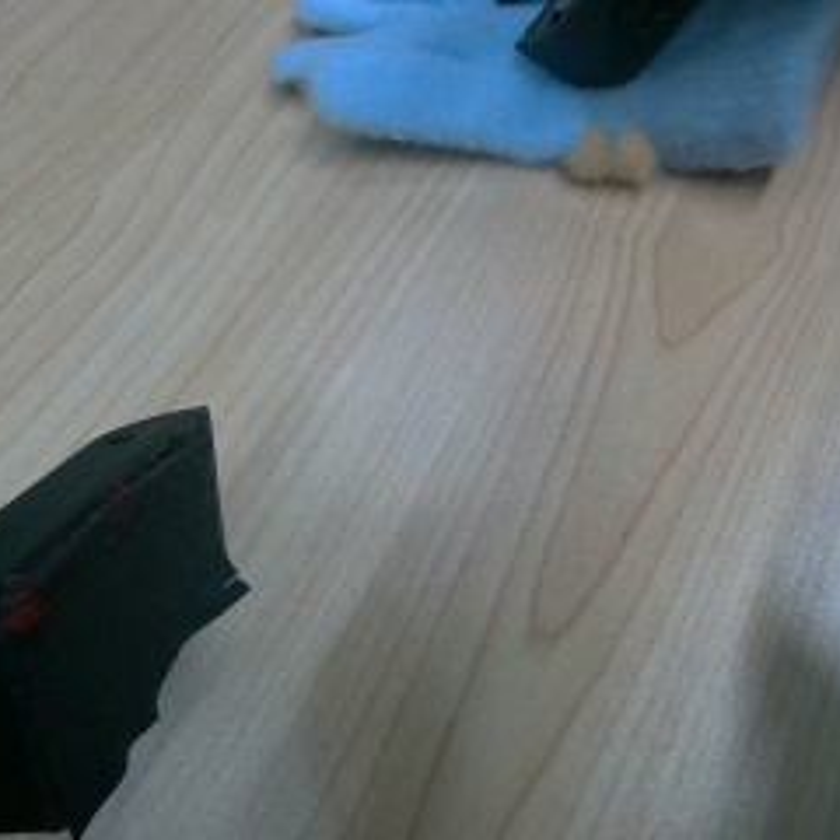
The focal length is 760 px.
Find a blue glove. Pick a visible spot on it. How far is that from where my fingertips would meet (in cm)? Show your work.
Where the fingertips would meet: pixel (565, 471), depth ≈ 11.4 cm
Blue glove: pixel (421, 78), depth ≈ 16.9 cm
Ahead = object depth − fingertip depth = 16.9 − 11.4 = 5.5 cm
Right of the fingertips ≈ -2.7 cm
Down from the fingertips ≈ -8.4 cm
Total distance = √(ahead² + right² + down²) = √(5.5² + (-2.7)² + (-8.4)²) = 10.4 cm
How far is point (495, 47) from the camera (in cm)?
17.2
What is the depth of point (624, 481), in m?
0.126
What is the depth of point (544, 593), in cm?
11.7
